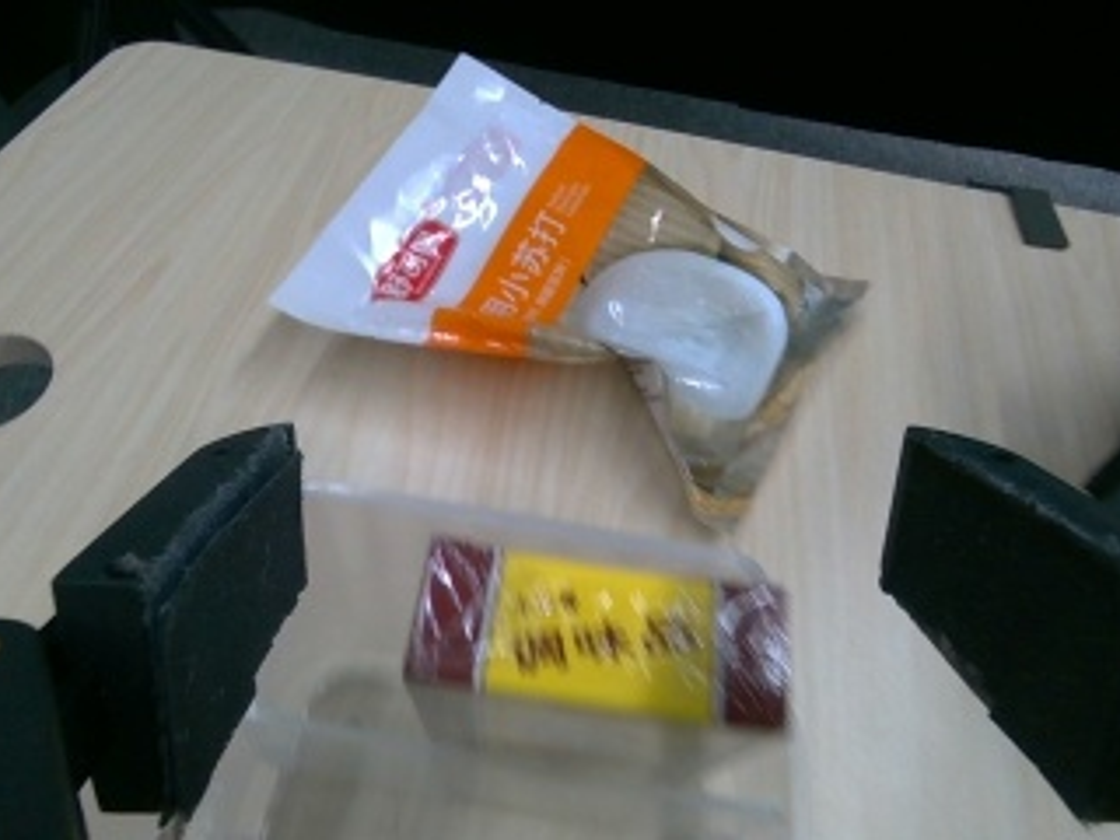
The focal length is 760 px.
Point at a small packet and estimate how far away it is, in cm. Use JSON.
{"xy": [516, 246], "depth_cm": 31.0}
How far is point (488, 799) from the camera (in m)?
0.217
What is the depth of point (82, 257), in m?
0.336
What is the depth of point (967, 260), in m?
0.367
